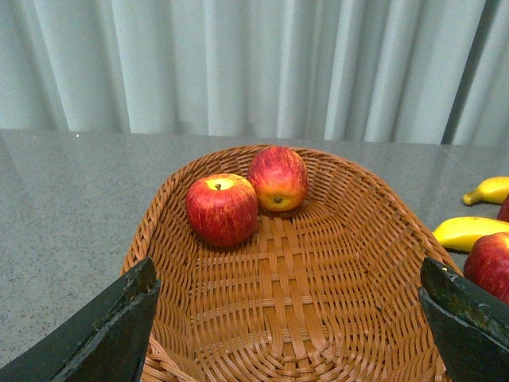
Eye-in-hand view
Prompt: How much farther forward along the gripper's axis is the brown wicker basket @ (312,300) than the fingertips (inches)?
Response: The brown wicker basket @ (312,300) is 4.3 inches ahead.

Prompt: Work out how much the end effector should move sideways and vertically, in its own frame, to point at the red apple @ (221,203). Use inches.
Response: The sideways and vertical offset from the gripper's axis to the red apple @ (221,203) is 1.5 inches to the left and 3.2 inches down.

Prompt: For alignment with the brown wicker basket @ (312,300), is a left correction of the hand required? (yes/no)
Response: no

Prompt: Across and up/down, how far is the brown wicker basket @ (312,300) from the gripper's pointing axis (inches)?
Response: The in-plane displacement from the gripper axis to the brown wicker basket @ (312,300) amounts to 1.6 inches to the right and 5.5 inches down.

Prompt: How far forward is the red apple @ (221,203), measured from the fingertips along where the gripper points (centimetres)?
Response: 16.8 centimetres forward.

